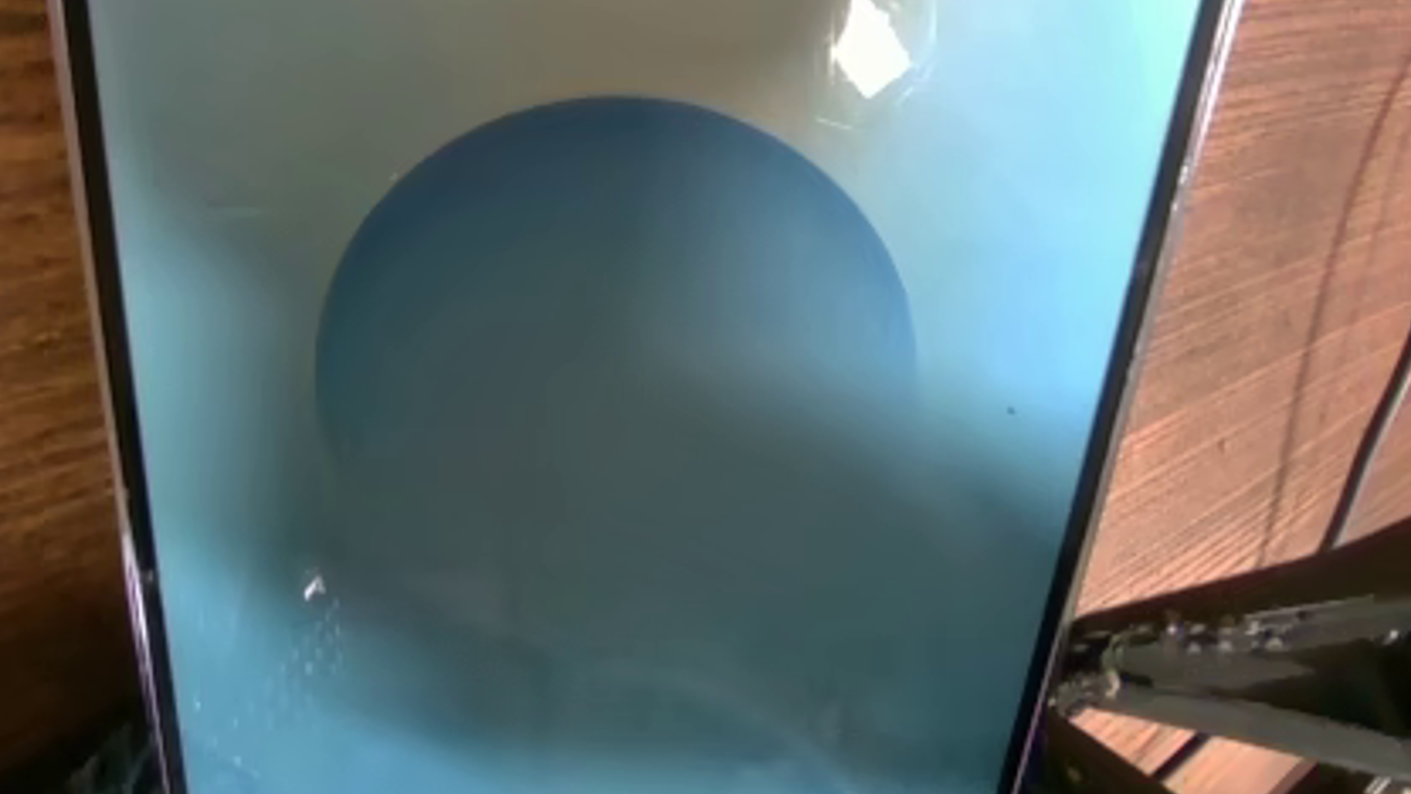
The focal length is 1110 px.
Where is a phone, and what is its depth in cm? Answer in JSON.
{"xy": [642, 76], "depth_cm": 6.5}
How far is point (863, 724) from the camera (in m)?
0.085
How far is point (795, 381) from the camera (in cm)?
7.3
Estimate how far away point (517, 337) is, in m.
0.070
